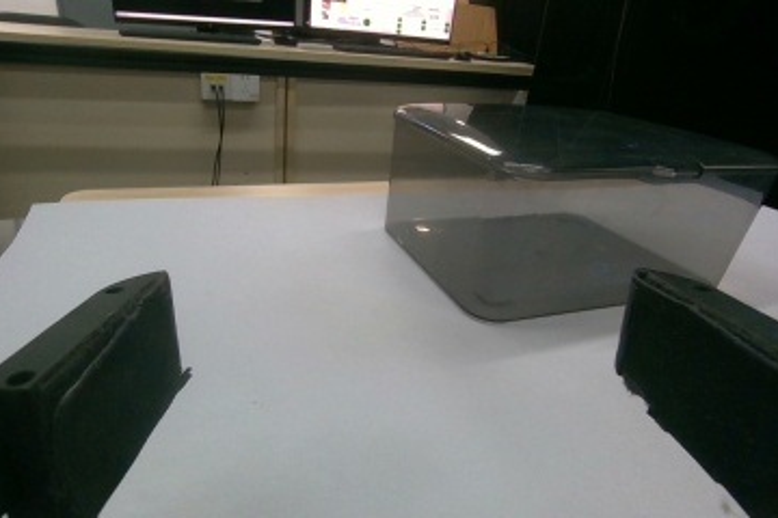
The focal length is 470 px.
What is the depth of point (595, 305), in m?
0.315
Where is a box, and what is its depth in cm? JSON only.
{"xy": [550, 199], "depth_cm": 25.9}
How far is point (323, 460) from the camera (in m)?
0.193
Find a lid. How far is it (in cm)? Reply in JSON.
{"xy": [543, 143], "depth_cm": 28.9}
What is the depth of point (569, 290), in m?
0.299
